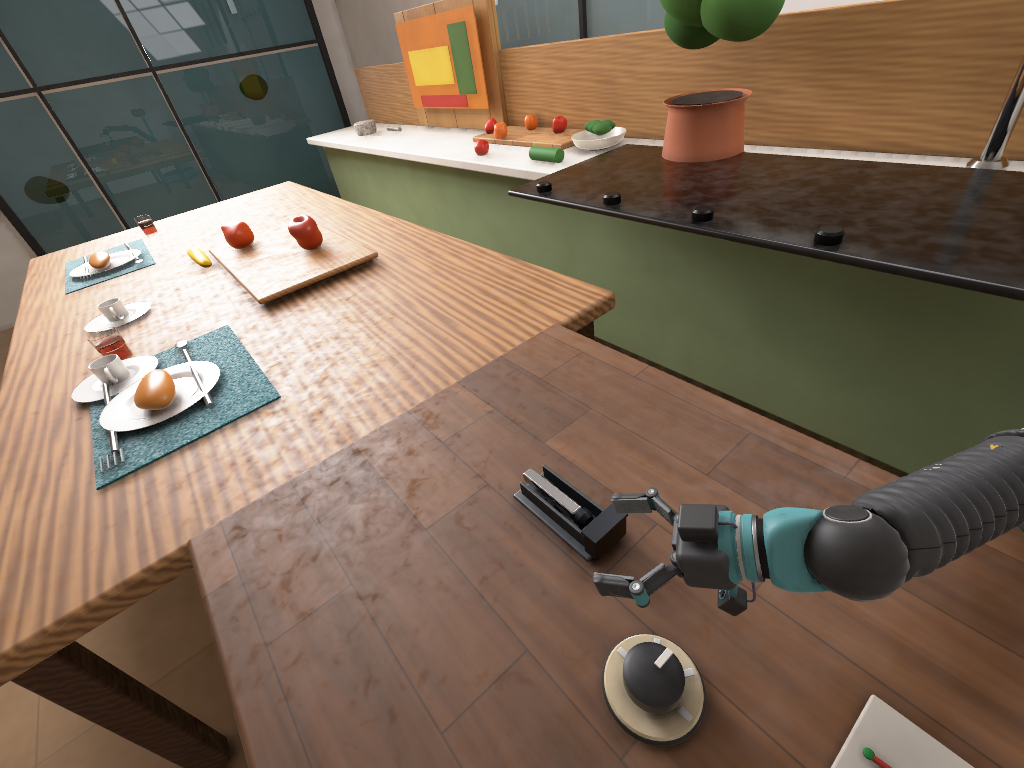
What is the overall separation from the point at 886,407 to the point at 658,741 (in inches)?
59.86

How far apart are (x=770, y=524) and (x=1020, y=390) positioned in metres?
1.376

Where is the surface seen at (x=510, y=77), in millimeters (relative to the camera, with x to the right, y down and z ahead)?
(-9, -1781, 2730)

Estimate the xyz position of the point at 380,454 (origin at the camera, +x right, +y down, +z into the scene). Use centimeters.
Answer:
(-25.6, 13.7, 91.3)

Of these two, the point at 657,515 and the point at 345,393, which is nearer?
the point at 657,515

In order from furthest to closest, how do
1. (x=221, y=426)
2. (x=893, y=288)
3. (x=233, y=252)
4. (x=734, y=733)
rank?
(x=233, y=252), (x=893, y=288), (x=221, y=426), (x=734, y=733)

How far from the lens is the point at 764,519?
1.472ft

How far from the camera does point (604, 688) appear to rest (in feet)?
1.768

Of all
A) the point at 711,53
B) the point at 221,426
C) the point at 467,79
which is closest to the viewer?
the point at 221,426

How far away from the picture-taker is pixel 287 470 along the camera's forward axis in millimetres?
1005

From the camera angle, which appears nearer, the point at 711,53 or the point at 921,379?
the point at 921,379

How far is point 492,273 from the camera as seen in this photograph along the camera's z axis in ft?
5.391

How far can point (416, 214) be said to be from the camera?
11.252ft

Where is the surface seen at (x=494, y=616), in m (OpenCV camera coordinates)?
(-0.023, 0.312, 0.630)

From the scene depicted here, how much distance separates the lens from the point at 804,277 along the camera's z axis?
5.028 ft

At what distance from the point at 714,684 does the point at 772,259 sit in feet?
4.762

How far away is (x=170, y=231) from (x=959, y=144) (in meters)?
3.674

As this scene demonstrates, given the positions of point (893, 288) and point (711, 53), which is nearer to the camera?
point (893, 288)

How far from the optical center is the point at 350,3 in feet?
14.479

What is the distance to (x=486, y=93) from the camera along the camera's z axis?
9.272 feet

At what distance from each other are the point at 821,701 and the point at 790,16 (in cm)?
204.9

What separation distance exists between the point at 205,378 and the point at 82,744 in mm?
1113

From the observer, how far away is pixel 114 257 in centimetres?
246.6
